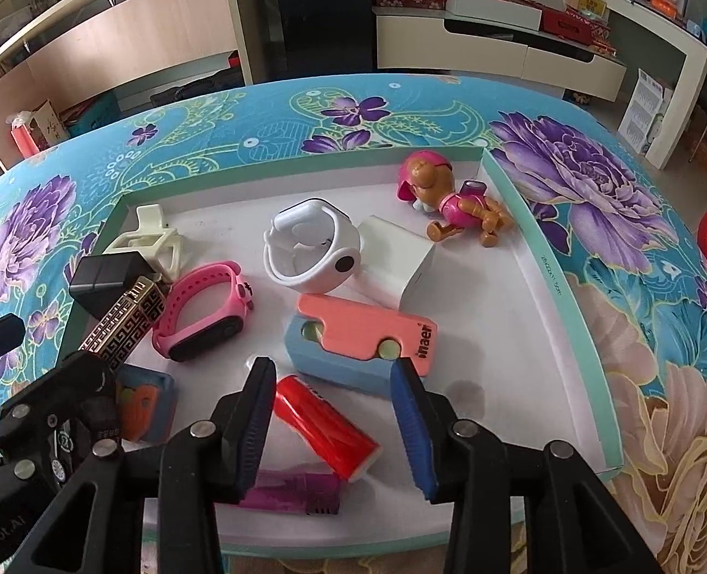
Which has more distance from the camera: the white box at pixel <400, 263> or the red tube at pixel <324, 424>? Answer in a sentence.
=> Between the red tube at pixel <324, 424> and the white box at pixel <400, 263>, the greater distance from the camera belongs to the white box.
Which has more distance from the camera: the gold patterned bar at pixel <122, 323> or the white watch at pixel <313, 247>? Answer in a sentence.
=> Between the white watch at pixel <313, 247> and the gold patterned bar at pixel <122, 323>, the greater distance from the camera belongs to the white watch.
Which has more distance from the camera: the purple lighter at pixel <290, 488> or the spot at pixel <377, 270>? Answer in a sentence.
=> Between the spot at pixel <377, 270> and the purple lighter at pixel <290, 488>, the greater distance from the camera belongs to the spot at pixel <377, 270>.
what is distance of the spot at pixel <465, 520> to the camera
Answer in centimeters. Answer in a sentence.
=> The spot at pixel <465, 520> sits 4.8 cm from the camera.
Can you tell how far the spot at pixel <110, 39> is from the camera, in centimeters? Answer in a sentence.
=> The camera sees the spot at pixel <110, 39> at a depth of 83.4 cm.
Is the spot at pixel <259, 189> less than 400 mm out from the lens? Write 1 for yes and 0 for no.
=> 1
